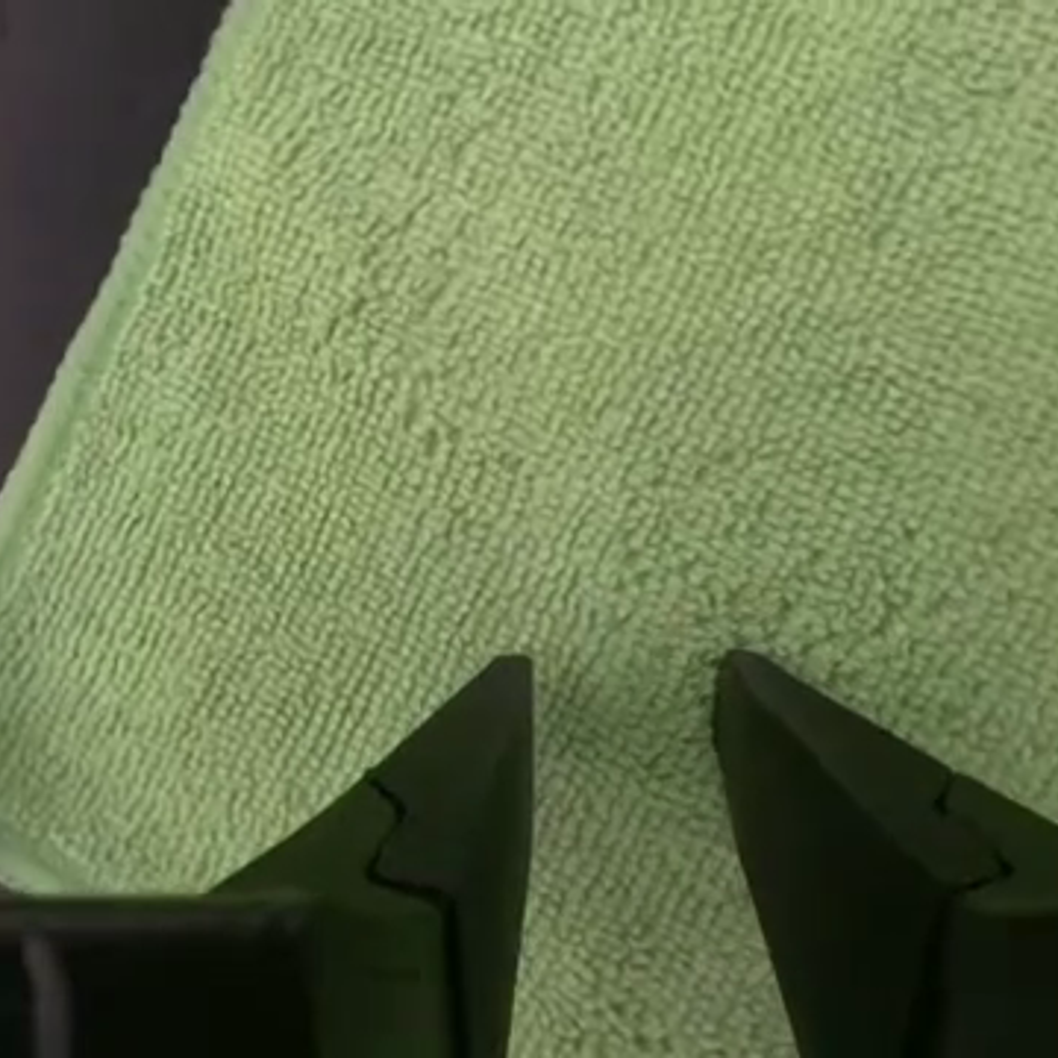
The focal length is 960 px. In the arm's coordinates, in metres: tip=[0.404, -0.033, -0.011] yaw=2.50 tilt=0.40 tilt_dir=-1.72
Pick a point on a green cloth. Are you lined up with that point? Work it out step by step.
Green cloth: at (874, 339)
Where the gripper would land: (633, 703)
Error right in the image ≈ 0.026 m
Error up in the image ≈ 0.041 m
Image right, in the arm's axes = (cos(yaw), sin(yaw)) = (cos(2.50), sin(2.50)) = (-0.801, 0.598)
Image up, in the arm's axes = (-sin(yaw), cos(yaw)) = (-0.598, -0.801)
Move = error right × image right + error up × image up = 0.026 × (-0.801, 0.598) + 0.041 × (-0.598, -0.801) = (-0.045, -0.017) m
Goal = tip + move = (0.404, -0.033) + (-0.045, -0.017) = (0.359, -0.050) m
Distance to move = √((-0.045)² + (-0.017)²) = 0.048 m
Lined up (within 0.02 m)? 0.048 ≥ 0.02, so no
